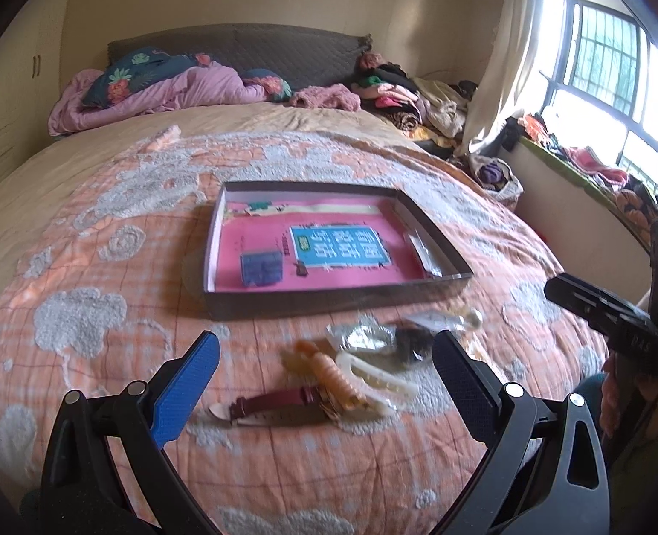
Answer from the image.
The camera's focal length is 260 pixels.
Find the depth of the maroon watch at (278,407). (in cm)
Roughly 16 centimetres from the viewpoint.

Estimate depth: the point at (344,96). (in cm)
132 centimetres or so.

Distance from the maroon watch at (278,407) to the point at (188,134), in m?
~0.85 metres

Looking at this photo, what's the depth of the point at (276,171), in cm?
Roughly 49 centimetres.

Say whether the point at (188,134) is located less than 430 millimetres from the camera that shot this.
No

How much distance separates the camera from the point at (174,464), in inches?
Maybe 5 inches.

